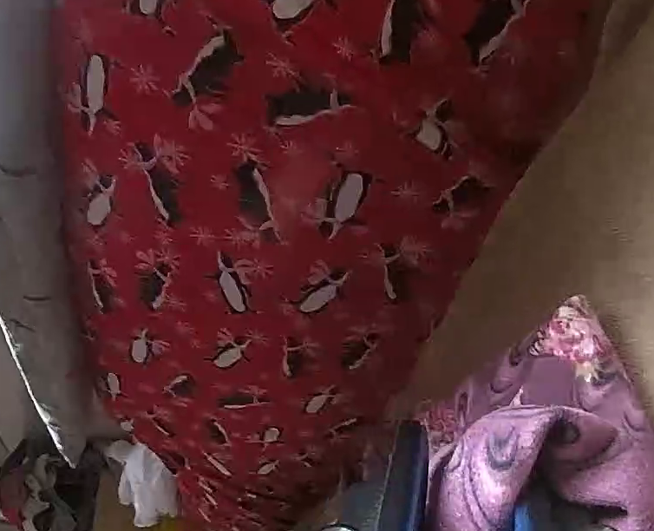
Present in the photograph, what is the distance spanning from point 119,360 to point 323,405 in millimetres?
199

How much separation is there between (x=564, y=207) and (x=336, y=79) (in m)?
0.142

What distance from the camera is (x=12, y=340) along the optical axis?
0.412 m

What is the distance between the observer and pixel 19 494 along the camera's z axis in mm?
969

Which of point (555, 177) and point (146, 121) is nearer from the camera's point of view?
point (555, 177)

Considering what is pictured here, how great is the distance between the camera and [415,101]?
0.920 ft

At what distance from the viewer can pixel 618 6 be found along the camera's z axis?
175 millimetres

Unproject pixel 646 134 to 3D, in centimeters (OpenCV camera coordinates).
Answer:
(10.3, -4.5, 14.9)

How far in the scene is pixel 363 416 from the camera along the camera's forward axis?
0.497 meters

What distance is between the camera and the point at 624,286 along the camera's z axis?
150 millimetres

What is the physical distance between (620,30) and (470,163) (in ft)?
0.454

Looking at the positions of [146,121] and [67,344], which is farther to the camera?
[67,344]

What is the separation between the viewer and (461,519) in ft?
0.299

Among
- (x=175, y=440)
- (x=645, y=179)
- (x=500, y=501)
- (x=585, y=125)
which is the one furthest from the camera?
(x=175, y=440)

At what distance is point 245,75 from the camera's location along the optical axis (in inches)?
10.91

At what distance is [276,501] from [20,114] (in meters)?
0.554

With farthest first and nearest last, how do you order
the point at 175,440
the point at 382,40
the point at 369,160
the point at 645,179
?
1. the point at 175,440
2. the point at 369,160
3. the point at 382,40
4. the point at 645,179

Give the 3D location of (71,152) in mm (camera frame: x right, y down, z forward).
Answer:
(-172, -74, 318)

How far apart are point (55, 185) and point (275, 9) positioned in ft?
0.639

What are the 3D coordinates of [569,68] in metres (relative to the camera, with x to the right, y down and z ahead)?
(0.125, -0.109, 0.251)

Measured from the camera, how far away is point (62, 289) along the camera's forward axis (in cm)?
39.9

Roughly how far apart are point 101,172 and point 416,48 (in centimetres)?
21.3
